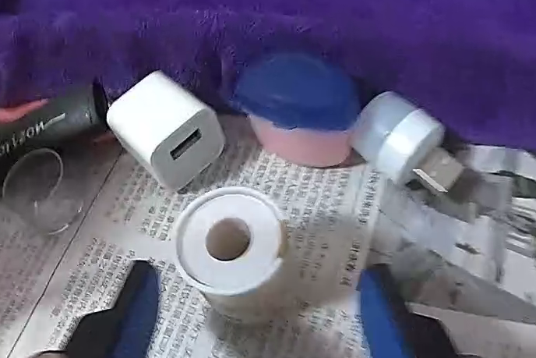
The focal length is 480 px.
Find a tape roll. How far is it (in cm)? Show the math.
Position in the image: (229, 238)
Edge pixels: (176, 256), (285, 252)
Size in pixels = √((285 - 176)² + (256 - 252)²) = 109 px
Actual size ≈ 2.8 cm
Depth = focal length × actual size / size in pixels = 480 × 2.8 / 109 = 12.3 cm
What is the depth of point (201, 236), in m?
0.120
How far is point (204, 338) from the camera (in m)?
0.132
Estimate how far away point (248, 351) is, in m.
0.128
